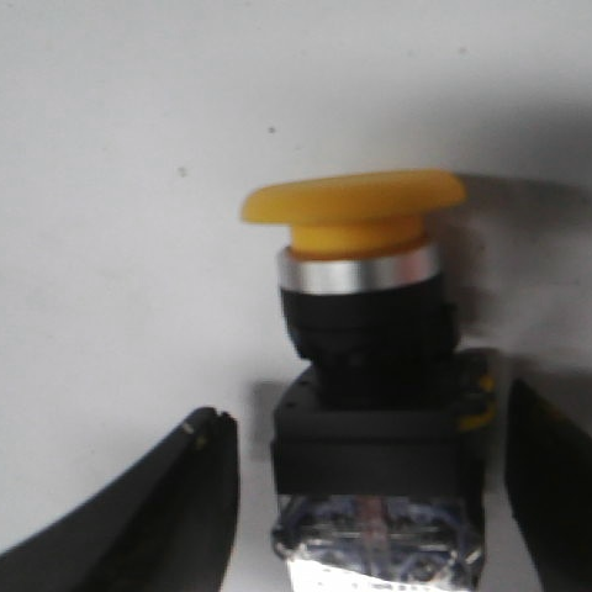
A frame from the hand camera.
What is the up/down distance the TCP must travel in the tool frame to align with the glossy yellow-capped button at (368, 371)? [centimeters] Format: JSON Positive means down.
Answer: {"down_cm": -2.3}
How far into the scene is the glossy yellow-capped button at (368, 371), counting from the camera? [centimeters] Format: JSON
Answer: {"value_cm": 9.8}
